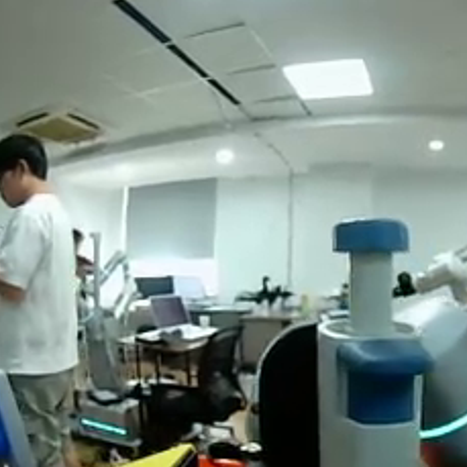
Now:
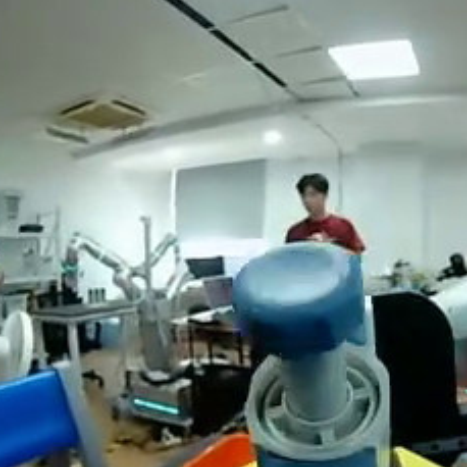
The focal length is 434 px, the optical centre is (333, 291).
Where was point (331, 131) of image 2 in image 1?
[282, 150]
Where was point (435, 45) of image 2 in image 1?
[388, 65]
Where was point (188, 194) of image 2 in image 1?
[140, 212]
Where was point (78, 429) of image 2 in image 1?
[8, 436]
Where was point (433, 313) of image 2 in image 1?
moved
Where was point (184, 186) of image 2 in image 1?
[136, 204]
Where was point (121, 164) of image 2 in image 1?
[74, 179]
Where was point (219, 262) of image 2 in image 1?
[168, 281]
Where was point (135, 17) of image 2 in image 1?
[94, 29]
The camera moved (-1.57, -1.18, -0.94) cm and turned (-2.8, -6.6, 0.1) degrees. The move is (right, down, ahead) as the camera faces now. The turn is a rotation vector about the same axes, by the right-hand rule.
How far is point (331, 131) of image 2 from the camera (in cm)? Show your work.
Same point in image 1: (282, 150)
Lens distortion: too large to triangulate
Estimated depth ≈ 456.2 cm
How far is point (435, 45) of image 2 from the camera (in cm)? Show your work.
Same point in image 1: (388, 65)
Lens distortion: too large to triangulate
Estimated depth ≈ 268.9 cm
